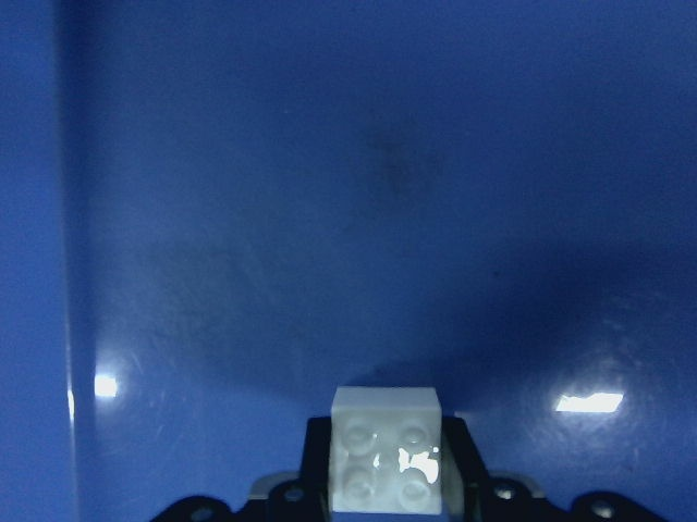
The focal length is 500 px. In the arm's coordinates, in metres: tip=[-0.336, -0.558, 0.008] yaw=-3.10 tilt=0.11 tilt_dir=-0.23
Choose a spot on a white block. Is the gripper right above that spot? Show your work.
White block: pixel (388, 446)
Spot straight below the gripper: (390, 443)
Offset right in the picture ≈ -0.001 m
Offset up in the picture ≈ 0.007 m
Picture right, in the arm's axes = (cos(yaw), sin(yaw)) = (cos(-3.10), sin(-3.10)) = (-0.999, -0.042)
Picture up, in the arm's axes = (-sin(yaw), cos(yaw)) = (0.042, -0.999)
Move = offset right · picture right + offset up · picture up = -0.001 · (-0.999, -0.042) + 0.007 · (0.042, -0.999) = (0.001, -0.007) m
Goal = tip + move = (-0.336, -0.558) + (0.001, -0.007) = (-0.335, -0.565) m
Distance to move = √(0.001² + (-0.007)²) = 0.007 m
Lined up (within 0.02 m)? 0.007 < 0.02, so yes
